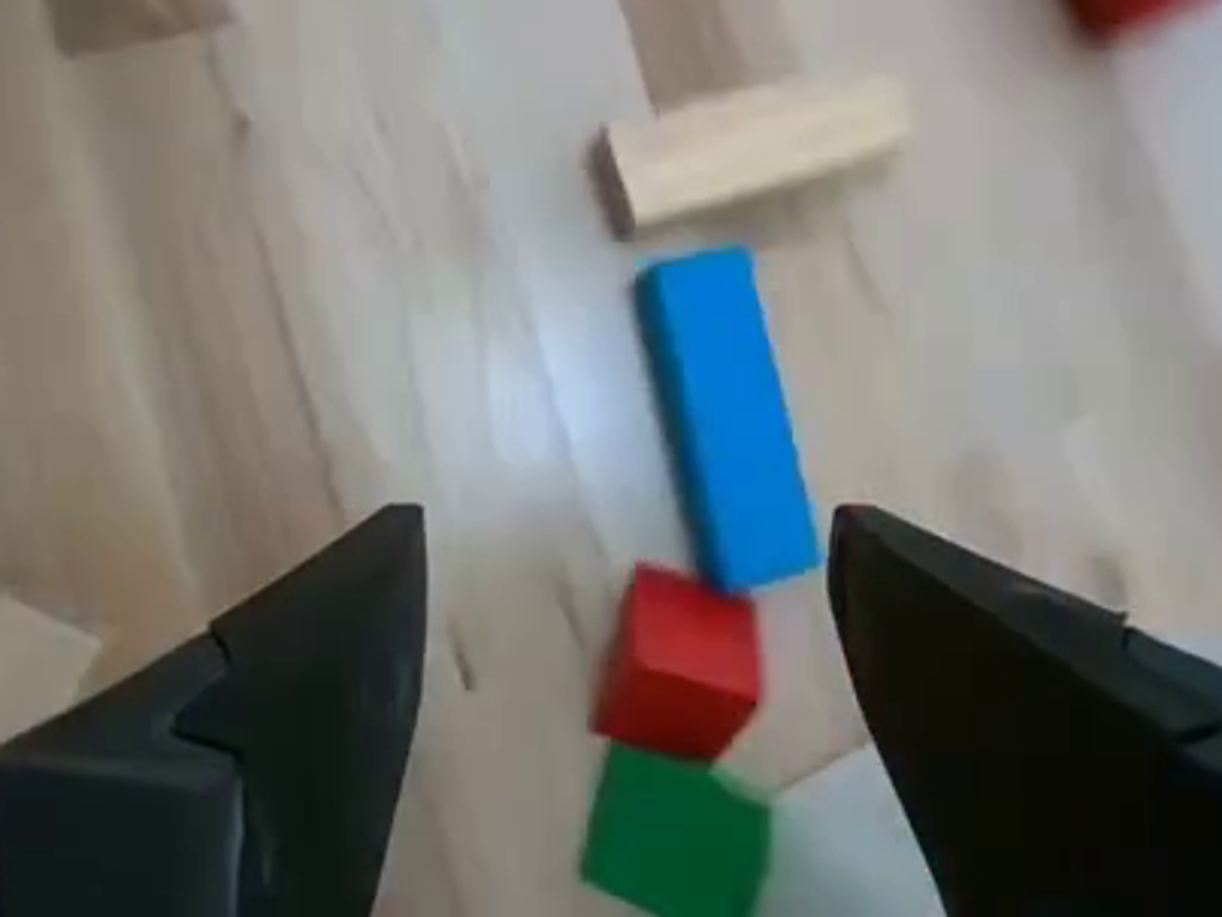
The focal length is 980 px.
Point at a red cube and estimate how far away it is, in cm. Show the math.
Location: (676, 664)
Edge pixels: (664, 751), (709, 588)
Size in pixels = √((709 - 664)² + (751 - 588)²) = 169 px
True size ≈ 3.7 cm
Distance from the camera = focal length × true size / size in pixels = 980 × 3.7 / 169 = 21.5 cm
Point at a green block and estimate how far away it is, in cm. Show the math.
Location: (666, 830)
Edge pixels: (588, 820), (768, 860)
Size in pixels = √((768 - 588)² + (860 - 820)²) = 184 px
True size ≈ 4.0 cm
Distance from the camera = focal length × true size / size in pixels = 980 × 4.0 / 184 = 21.3 cm
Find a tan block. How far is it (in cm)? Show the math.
Location: (751, 155)
Edge pixels: (600, 188), (904, 95)
Size in pixels = √((904 - 600)² + (188 - 95)²) = 318 px
True size ≈ 7.8 cm
Distance from the camera = focal length × true size / size in pixels = 980 × 7.8 / 318 = 24.0 cm
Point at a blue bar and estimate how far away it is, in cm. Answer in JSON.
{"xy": [721, 416], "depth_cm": 21.8}
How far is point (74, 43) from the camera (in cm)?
21.7
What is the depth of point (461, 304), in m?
0.226
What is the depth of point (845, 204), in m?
0.246
